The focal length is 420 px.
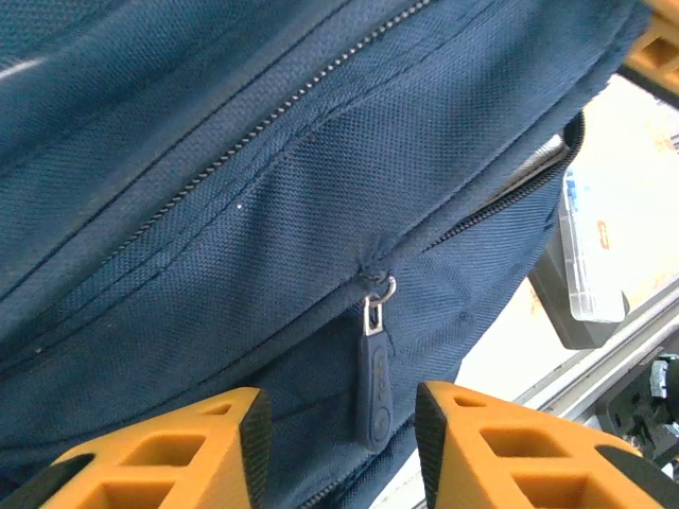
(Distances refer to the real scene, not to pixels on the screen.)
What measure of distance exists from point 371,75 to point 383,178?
20 mm

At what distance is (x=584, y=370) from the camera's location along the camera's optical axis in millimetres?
343

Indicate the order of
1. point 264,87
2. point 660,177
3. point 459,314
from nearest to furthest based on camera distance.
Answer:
point 264,87 < point 459,314 < point 660,177

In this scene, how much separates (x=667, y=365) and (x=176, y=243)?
16.88 inches

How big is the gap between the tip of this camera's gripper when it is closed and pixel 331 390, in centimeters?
1.4

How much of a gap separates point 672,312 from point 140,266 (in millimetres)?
504

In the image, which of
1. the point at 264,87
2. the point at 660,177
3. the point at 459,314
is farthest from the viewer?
the point at 660,177

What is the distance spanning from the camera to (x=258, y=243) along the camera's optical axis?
3.52 inches

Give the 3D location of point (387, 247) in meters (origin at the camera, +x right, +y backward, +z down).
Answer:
(0.011, -0.091, -0.002)

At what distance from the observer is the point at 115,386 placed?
94 millimetres

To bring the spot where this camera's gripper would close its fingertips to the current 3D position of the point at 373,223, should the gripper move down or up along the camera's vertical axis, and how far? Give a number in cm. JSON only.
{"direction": "up", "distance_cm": 4.1}

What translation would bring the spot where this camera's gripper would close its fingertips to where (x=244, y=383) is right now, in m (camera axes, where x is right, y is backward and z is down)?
(-0.025, -0.010, -0.003)

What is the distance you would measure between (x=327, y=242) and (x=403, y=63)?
4.0 cm

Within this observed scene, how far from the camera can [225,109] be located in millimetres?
78

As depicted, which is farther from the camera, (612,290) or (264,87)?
(612,290)

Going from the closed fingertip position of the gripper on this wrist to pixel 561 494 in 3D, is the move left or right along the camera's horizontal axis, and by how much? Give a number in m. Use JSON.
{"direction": "right", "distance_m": 0.031}

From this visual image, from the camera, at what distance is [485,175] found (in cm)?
9.0

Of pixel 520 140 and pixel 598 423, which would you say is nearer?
pixel 520 140

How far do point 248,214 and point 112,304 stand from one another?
34 mm

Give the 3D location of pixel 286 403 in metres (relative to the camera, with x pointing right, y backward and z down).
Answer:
(-0.013, -0.108, 0.039)

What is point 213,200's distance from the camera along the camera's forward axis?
3.36 inches

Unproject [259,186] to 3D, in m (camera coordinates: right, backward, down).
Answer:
(-0.016, -0.086, -0.014)

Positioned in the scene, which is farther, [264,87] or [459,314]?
[459,314]

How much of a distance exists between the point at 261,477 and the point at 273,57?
0.277ft

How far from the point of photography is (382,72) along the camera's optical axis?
0.272 feet

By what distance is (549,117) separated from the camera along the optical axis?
92 millimetres

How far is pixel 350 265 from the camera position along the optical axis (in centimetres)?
9.2
